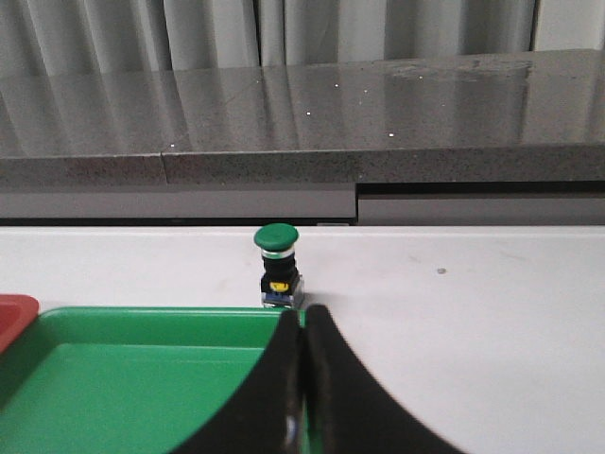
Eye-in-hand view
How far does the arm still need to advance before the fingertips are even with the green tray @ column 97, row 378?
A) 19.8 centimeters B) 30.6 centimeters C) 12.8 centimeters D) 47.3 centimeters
A
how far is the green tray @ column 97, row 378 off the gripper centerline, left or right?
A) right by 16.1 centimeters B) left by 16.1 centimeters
B
